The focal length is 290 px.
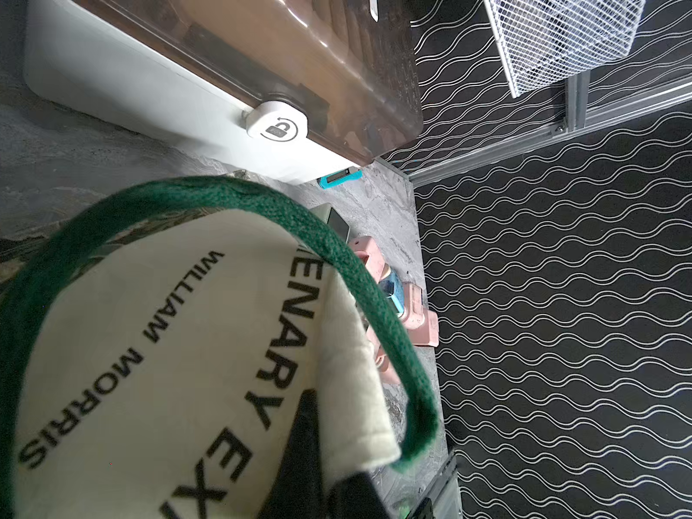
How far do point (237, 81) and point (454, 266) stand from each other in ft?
2.702

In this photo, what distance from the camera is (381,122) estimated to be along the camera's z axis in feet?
0.971

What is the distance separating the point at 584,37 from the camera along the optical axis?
30.3 cm

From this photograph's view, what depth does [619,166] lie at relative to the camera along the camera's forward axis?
2.305 ft

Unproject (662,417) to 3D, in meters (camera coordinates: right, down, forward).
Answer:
(0.640, 0.300, 0.644)

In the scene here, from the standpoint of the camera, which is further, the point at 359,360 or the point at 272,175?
the point at 272,175

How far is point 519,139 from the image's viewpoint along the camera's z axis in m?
0.804

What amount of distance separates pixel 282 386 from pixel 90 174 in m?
0.273

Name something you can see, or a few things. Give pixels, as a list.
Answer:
- green strap [196,188]

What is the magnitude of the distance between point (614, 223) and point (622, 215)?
2.2 cm

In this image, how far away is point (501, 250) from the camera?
2.742ft

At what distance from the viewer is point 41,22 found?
0.151 m

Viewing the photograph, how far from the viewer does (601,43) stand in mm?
311

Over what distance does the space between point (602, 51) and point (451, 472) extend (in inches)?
35.26

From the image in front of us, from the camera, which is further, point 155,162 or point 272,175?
point 272,175

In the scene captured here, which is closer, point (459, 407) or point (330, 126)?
point (330, 126)

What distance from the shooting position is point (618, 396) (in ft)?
2.237

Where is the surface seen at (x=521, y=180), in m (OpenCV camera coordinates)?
(0.479, -0.205, 0.821)
